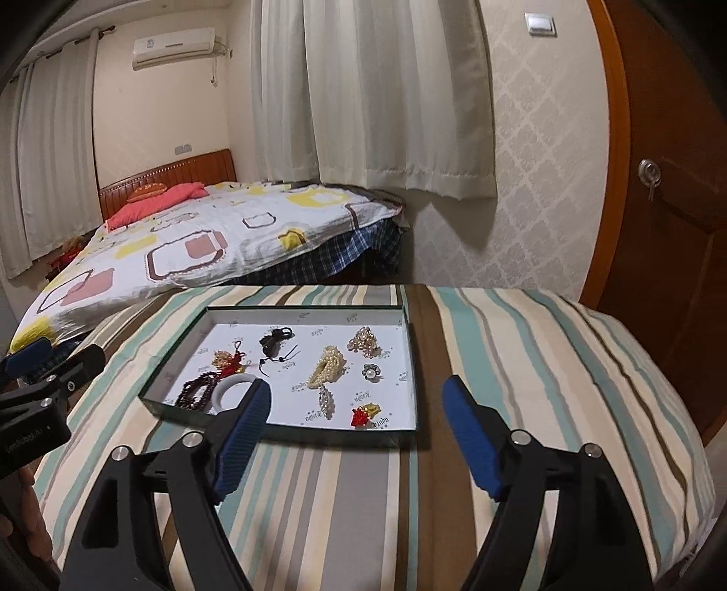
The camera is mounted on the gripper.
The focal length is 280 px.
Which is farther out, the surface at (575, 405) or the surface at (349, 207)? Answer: the surface at (349, 207)
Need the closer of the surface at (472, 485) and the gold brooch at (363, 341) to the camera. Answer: the surface at (472, 485)
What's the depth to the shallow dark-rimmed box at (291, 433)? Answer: around 9.4 inches
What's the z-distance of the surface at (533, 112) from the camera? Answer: around 19.3 inches
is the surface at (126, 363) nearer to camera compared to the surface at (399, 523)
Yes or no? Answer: no
